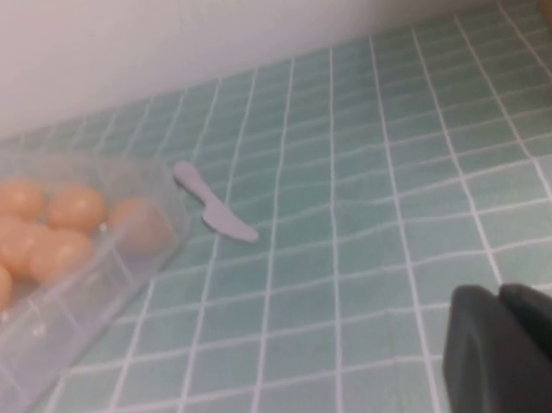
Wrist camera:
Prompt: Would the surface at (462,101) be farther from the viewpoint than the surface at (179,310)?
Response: Yes

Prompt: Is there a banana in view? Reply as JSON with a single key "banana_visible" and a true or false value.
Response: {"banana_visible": false}

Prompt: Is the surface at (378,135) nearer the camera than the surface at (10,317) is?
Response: No

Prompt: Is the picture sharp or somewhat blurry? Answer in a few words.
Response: Somewhat blurry

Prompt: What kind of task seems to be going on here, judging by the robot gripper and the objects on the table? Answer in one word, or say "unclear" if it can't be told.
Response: unclear

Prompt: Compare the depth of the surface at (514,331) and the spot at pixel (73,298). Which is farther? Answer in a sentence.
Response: The spot at pixel (73,298) sits farther back.

